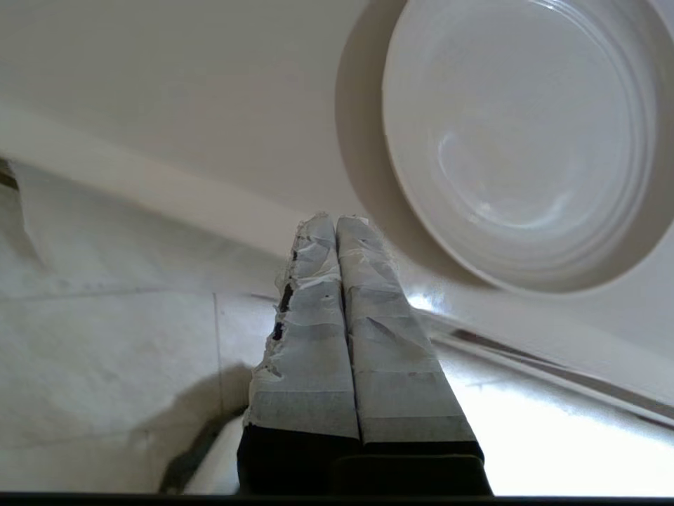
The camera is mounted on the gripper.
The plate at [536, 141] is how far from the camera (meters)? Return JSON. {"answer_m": 0.291}
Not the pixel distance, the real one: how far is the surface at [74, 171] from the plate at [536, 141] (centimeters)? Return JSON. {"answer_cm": 26.2}
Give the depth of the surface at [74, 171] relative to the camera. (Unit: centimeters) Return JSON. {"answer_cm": 20.9}
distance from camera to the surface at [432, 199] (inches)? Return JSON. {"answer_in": 10.4}
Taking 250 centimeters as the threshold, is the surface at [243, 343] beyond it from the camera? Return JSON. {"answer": false}
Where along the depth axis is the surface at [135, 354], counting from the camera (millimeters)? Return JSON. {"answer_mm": 1036}
